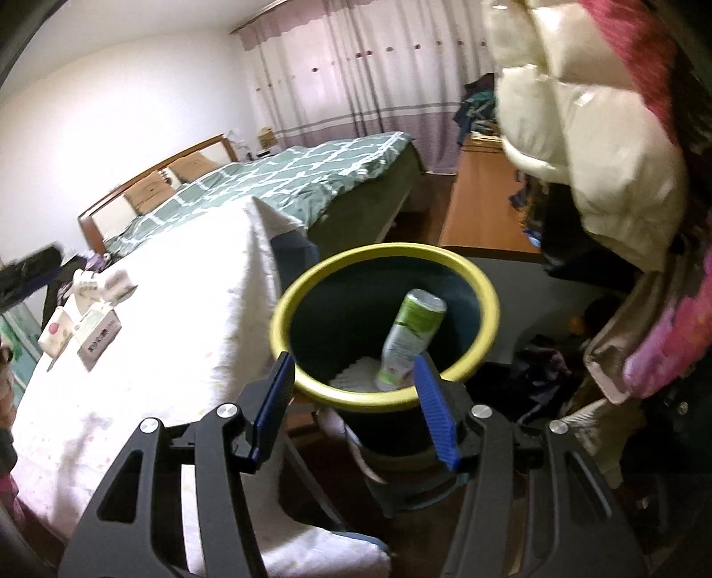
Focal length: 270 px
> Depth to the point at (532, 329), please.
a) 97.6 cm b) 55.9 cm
b)
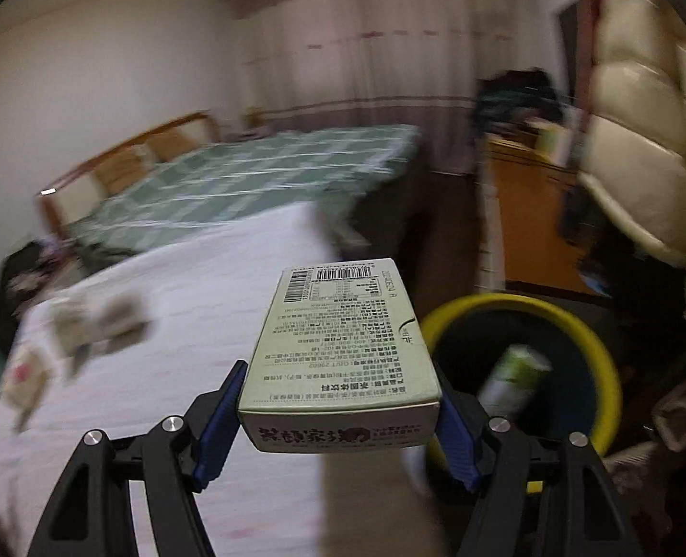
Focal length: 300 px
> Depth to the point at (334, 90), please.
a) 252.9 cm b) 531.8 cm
a)
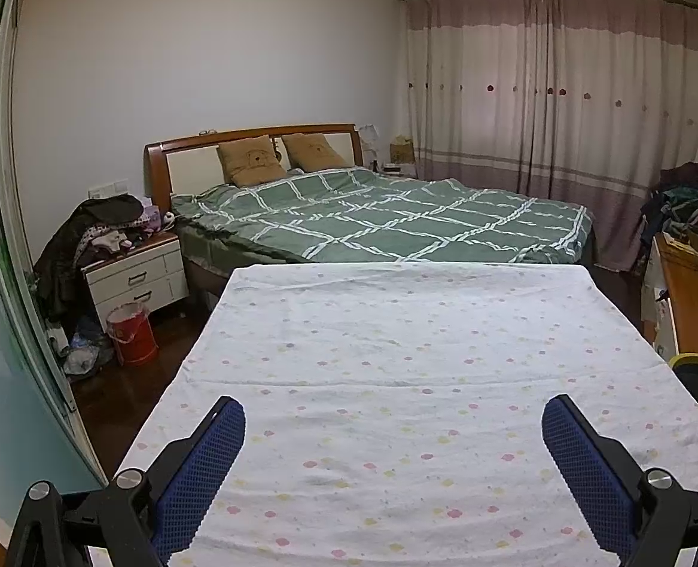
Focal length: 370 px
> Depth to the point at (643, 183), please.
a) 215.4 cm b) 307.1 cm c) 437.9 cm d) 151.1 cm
a)
